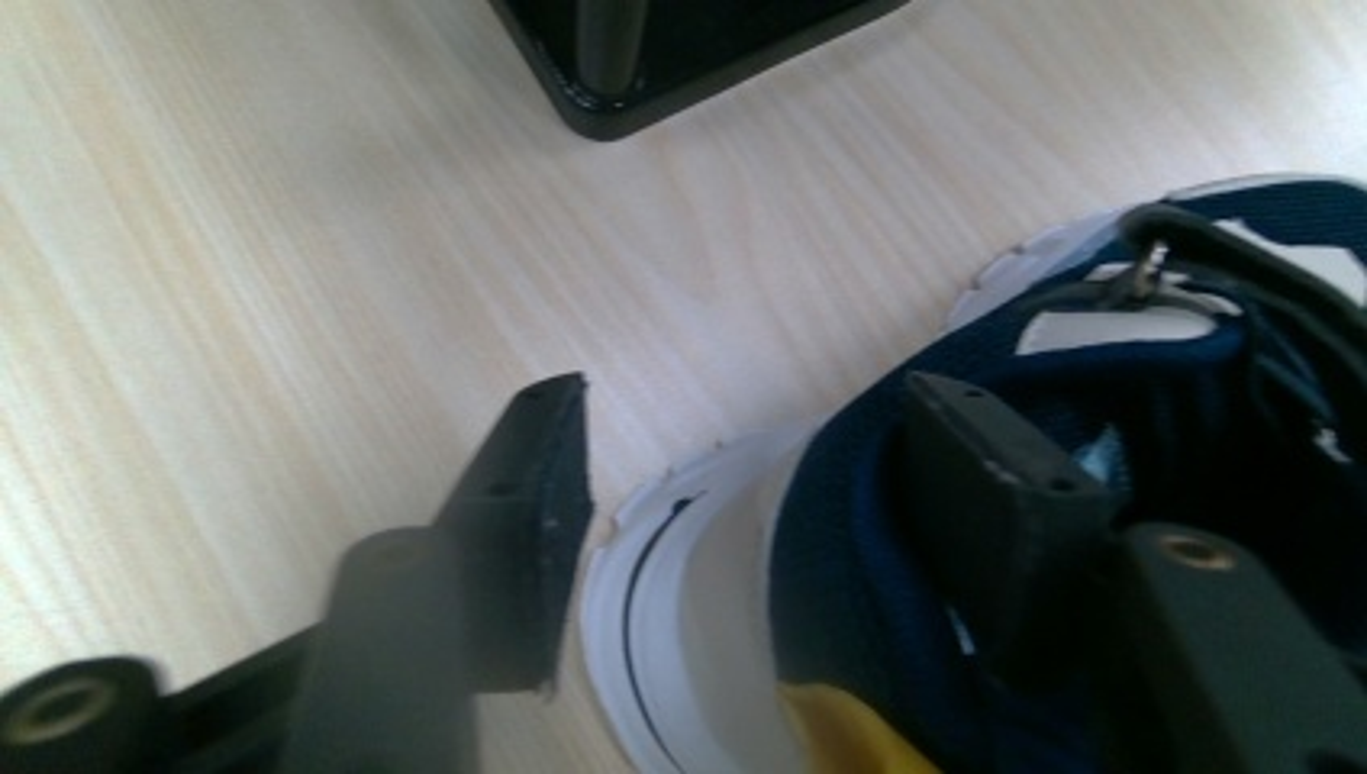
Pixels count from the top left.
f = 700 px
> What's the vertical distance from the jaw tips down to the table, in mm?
67
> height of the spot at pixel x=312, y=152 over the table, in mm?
0
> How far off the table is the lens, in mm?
175
